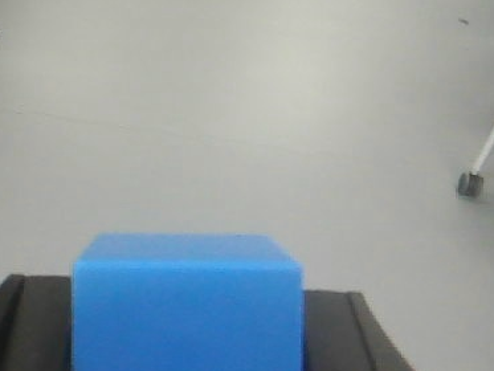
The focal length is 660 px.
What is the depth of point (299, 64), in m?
1.884
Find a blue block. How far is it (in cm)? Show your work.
Pixel: (190, 319)
Edges: (73, 363), (301, 363)
Size in the image = 301 - 73 = 228 px
Real size ≈ 4.0 cm
Depth = focal length × real size / size in the image = 660 × 4.0 / 228 = 11.6 cm
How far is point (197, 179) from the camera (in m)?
1.513
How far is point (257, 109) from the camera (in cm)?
171.8
